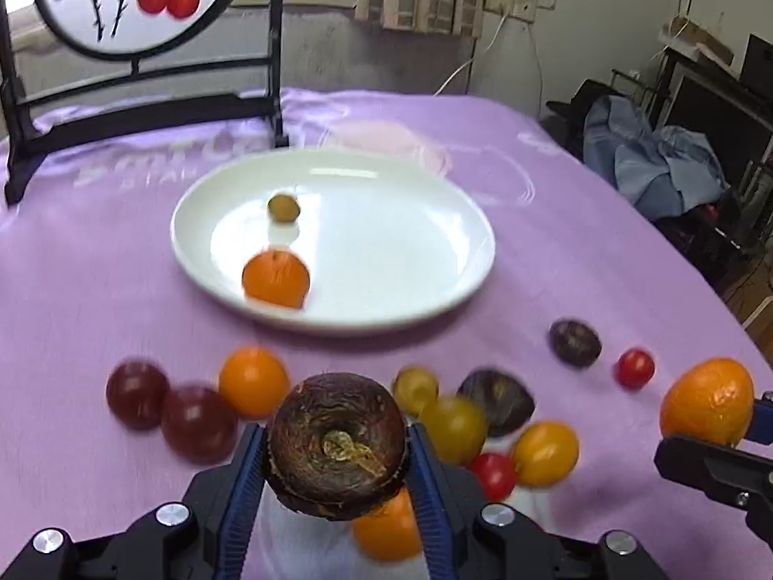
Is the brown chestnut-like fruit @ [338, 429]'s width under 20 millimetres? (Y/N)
N

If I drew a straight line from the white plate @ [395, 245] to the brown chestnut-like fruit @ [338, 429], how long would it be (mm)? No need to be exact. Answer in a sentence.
The brown chestnut-like fruit @ [338, 429] lies at a distance from the white plate @ [395, 245] of about 259 millimetres.

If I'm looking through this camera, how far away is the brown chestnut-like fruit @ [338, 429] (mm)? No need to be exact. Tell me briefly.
The depth of the brown chestnut-like fruit @ [338, 429] is 108 millimetres.

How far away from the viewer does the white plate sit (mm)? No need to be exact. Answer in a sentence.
The distance between the lens and the white plate is 343 millimetres.

